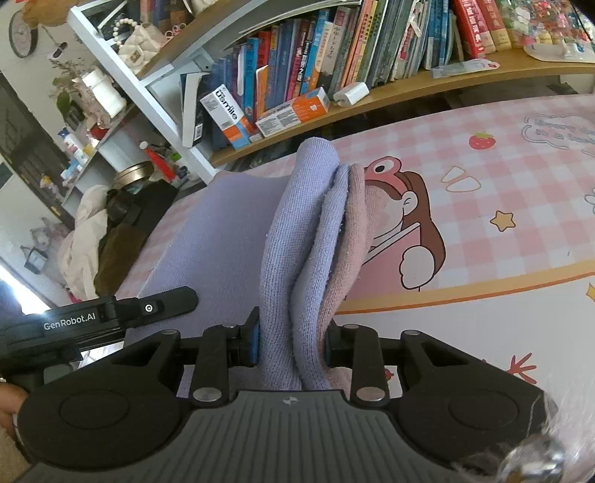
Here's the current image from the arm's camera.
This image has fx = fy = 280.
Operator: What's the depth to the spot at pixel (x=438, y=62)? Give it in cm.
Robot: ~35.8 centimeters.
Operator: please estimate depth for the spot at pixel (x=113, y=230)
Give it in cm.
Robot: ~65.8 centimeters.
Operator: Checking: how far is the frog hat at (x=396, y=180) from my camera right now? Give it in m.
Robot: ~0.310 meters.
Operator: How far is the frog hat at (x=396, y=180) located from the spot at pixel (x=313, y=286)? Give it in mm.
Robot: ~254 millimeters.
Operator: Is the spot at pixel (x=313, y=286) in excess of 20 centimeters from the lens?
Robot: No.
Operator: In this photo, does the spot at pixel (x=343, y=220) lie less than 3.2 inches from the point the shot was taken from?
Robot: No.
